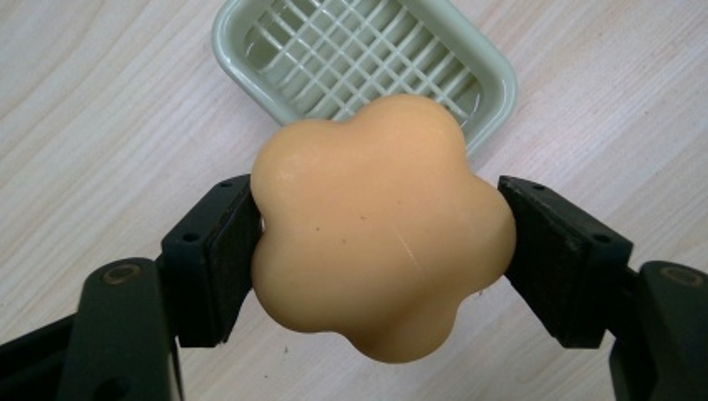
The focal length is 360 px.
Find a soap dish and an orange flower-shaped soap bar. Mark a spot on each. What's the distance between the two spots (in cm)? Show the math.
Soap dish: pixel (316, 54), depth ~ 17.3 cm
Orange flower-shaped soap bar: pixel (389, 238), depth ~ 8.0 cm
Difference across the image ~ 8.3 cm
Depth difference = 17.3 - 8.0 = 9.3 cm
Total distance = sqrt(difference across the image**2 + depth difference**2) = sqrt(8.3**2 + 9.3**2) = 12.5 cm
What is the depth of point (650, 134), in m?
0.18
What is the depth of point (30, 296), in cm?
19.8
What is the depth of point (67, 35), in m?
0.19
